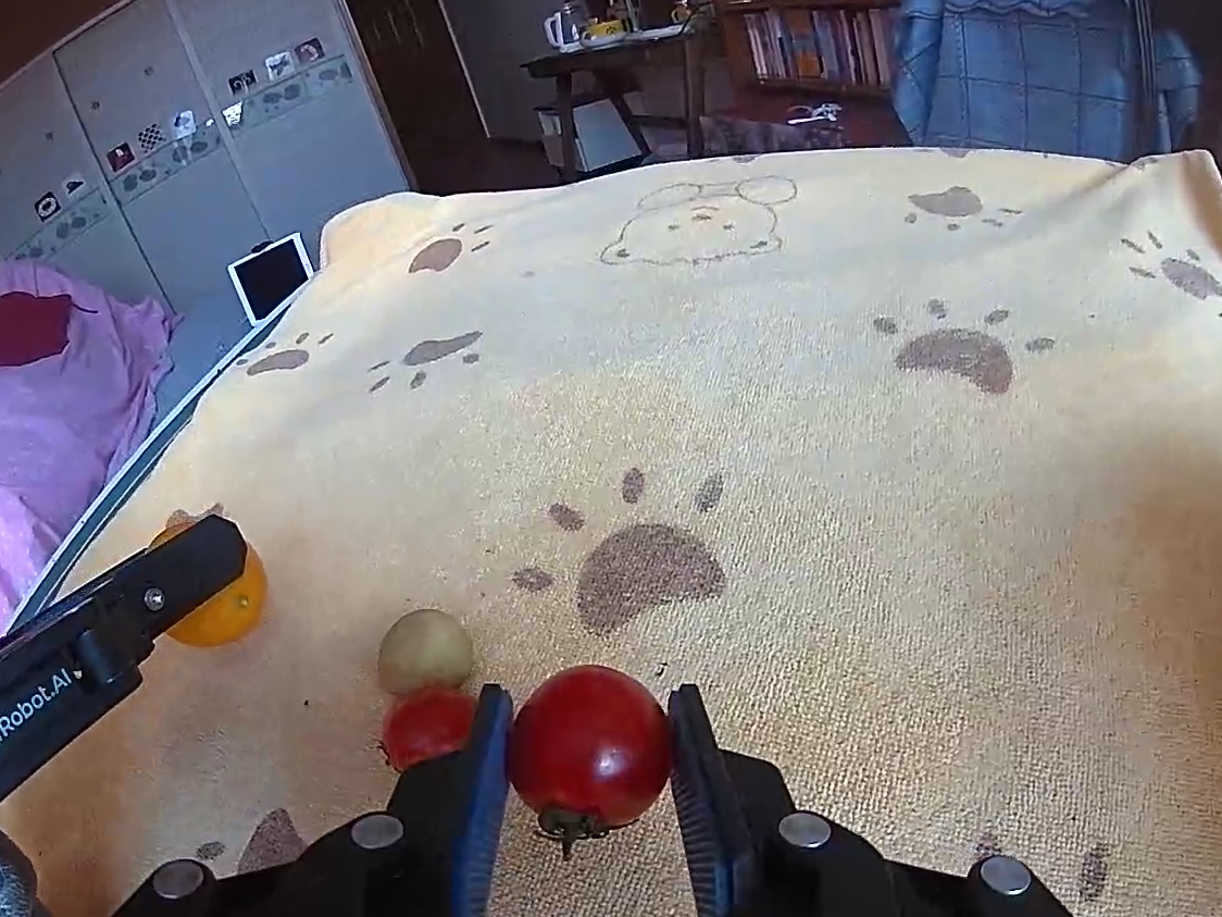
Q1. If the small tan round fruit at (425, 648) were dragged vertically to the bottom of the photo, would the bottom-left quarter contain it? Format: JSON
A1. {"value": "yes"}

Q2. If this scene were split into depth-ordered layers for compositing, would the layer for the red tomato at (588, 751) sit above the layer for the small tan round fruit at (425, 648)? Format: JSON
A2. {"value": "yes"}

Q3. If the true camera distance of the small tan round fruit at (425, 648) were mistakenly recorded as the distance of the red tomato at (588, 751), would the recorded value for the red tomato at (588, 751) be too high or too low? Format: JSON
A3. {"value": "too high"}

